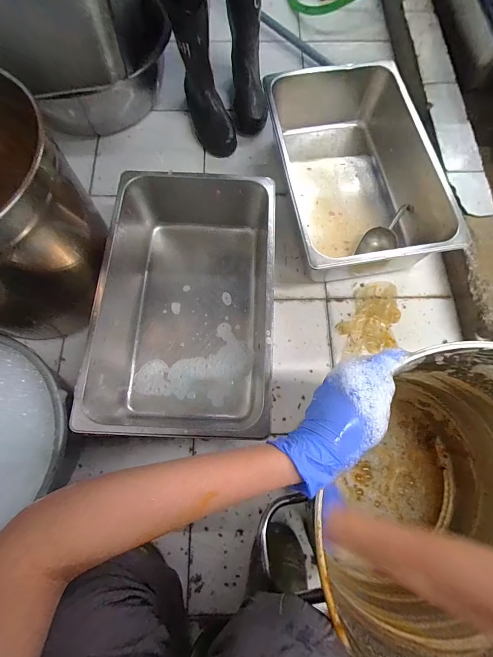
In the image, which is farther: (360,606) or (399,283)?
(399,283)

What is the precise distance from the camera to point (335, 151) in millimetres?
854

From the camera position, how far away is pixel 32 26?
64.0cm

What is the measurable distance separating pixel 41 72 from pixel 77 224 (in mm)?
464

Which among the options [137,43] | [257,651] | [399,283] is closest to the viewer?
[257,651]

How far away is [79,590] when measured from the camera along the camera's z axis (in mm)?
240

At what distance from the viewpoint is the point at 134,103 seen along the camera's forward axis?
858 mm

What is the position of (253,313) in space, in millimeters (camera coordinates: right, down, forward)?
(15, -35, 697)

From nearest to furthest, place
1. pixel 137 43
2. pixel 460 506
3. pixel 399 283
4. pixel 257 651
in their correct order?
pixel 257 651
pixel 460 506
pixel 399 283
pixel 137 43

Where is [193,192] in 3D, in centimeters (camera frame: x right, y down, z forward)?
(-13.8, -35.2, 77.6)

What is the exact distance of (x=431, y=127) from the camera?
77.5 cm

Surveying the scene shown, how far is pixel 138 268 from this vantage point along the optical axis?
0.71 metres

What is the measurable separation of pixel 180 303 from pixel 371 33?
3.768ft

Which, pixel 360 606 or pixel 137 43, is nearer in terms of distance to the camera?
pixel 360 606

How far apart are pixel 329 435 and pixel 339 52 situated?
1.24 meters

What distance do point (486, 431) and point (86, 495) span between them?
0.57 m

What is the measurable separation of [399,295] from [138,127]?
885 mm

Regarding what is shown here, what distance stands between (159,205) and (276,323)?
408 mm

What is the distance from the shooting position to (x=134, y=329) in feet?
2.23

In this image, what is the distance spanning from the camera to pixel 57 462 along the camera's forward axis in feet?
1.56

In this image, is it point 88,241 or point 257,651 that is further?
point 88,241

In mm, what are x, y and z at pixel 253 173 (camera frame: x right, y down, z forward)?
(19, -434, 837)

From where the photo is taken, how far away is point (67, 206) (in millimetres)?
498
